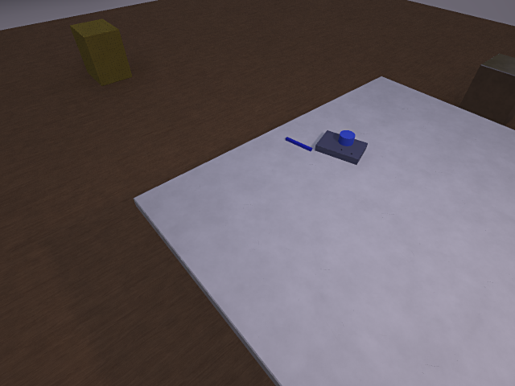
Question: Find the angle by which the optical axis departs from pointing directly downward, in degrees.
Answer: Around 45°.

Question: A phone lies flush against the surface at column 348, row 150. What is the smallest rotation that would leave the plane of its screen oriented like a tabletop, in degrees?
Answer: Around 1°.

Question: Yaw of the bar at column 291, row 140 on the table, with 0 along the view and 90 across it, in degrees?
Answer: Around 52°.

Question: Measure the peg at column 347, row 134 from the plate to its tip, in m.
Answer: Around 0.024 m.

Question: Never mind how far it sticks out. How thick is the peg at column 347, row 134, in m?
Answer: Around 0.041 m.

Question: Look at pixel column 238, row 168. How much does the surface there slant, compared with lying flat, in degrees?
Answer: Around 0°.

